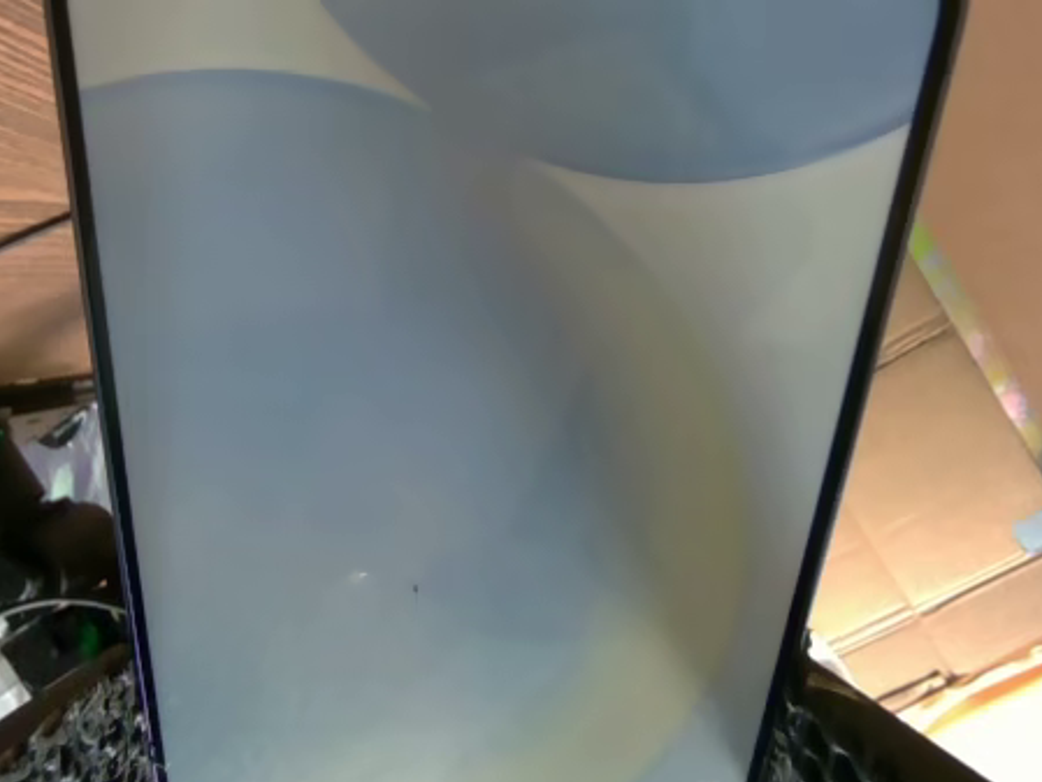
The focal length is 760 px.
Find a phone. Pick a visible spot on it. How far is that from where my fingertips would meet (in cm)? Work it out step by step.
Where the fingertips would meet: pixel (463, 685), depth ≈ 9.5 cm
Phone: pixel (493, 233), depth ≈ 7.0 cm
Ahead = object depth − fingertip depth = 7.0 − 9.5 = -2.5 cm
Right of the fingertips ≈ 0.3 cm
Down from the fingertips ≈ -5.1 cm
Straight-line distance = √(ahead² + right² + down²) = √((-2.5)² + 0.3² + (-5.1)²) = 5.7 cm
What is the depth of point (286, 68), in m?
0.066
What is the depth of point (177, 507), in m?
0.080
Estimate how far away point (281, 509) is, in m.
0.080
